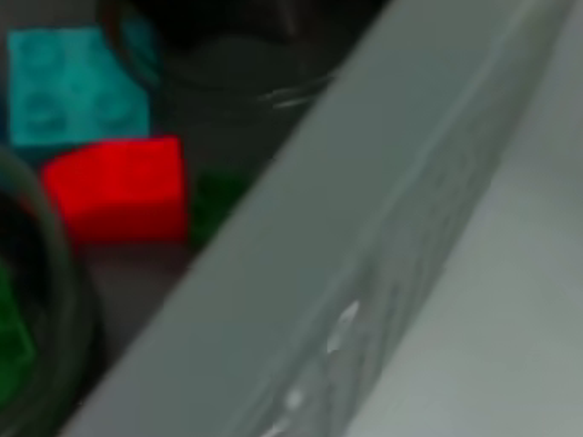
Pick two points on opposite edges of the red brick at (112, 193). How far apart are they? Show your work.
True size ≈ 2.3 cm
Opposite edges: (109, 140), (116, 242)
Size in pixels = √((116 - 109)² + (242 - 140)²) = 102 px
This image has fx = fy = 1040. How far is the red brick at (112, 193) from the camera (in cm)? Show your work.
Distance = focal length · true size / size in pixels = 1040 · 2.3 / 102 = 23.5 cm
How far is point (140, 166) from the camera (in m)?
0.24
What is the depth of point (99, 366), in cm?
22.4
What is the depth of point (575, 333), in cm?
24.5
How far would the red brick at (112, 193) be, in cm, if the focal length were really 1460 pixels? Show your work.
Distance = focal length · true size / size in pixels = 1460 · 2.3 / 102 = 32.9 cm
